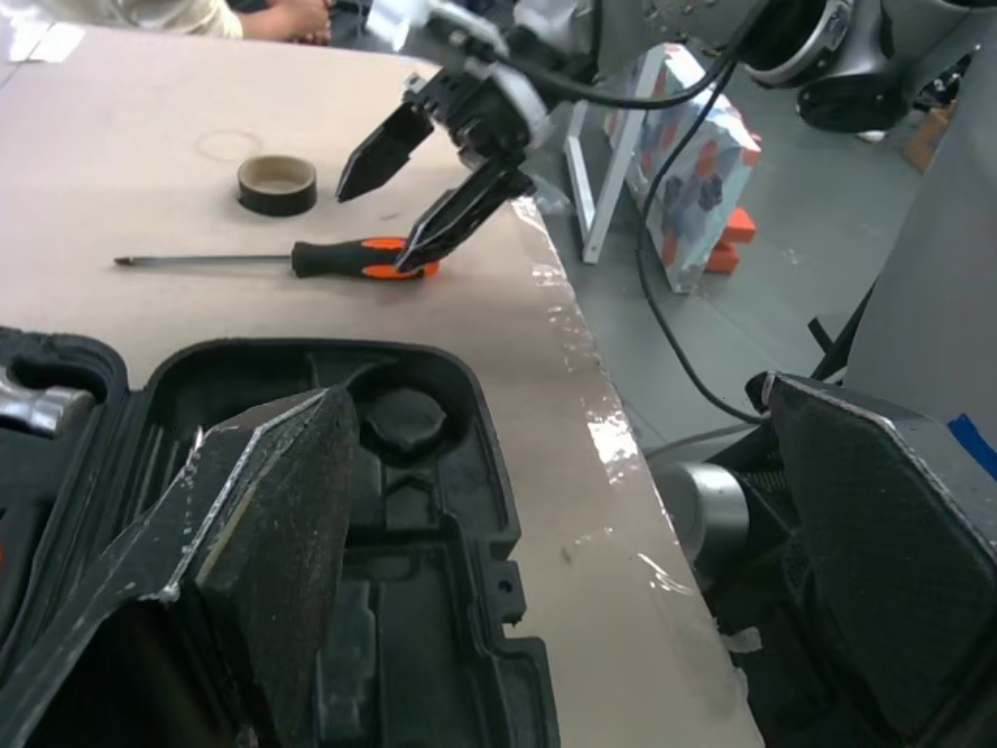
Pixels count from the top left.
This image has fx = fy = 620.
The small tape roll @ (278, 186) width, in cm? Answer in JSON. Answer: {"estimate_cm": 4.4}
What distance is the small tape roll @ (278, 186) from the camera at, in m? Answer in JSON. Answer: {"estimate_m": 0.389}
